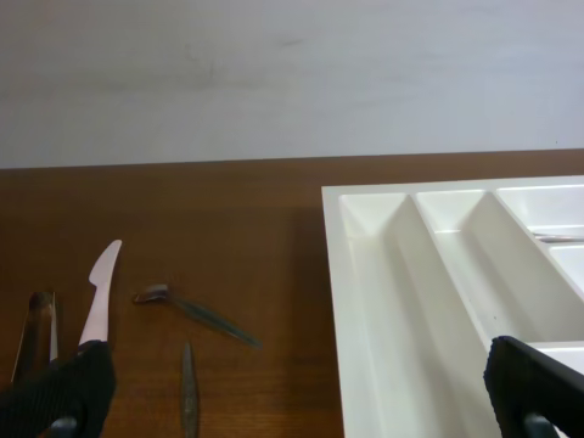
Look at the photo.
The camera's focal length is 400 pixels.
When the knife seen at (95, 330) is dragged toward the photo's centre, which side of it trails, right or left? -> Left
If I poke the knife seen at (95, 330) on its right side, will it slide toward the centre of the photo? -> No
